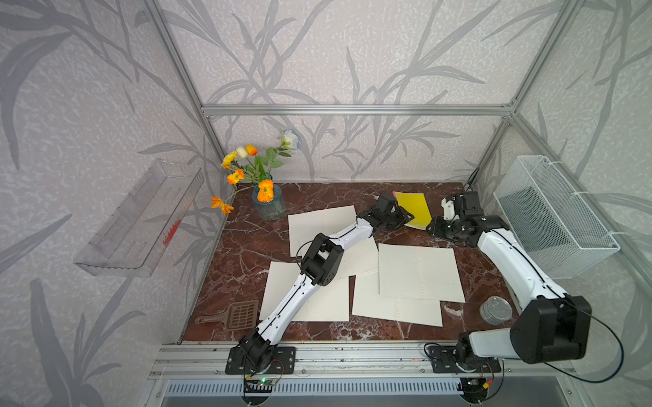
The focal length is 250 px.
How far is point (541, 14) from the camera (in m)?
0.75
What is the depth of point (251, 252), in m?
0.99
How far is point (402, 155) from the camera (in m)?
1.17
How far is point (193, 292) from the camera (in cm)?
93.9
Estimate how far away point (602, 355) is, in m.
0.66
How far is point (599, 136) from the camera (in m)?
0.67
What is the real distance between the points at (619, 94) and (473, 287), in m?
0.67
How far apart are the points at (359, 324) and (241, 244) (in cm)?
55.4
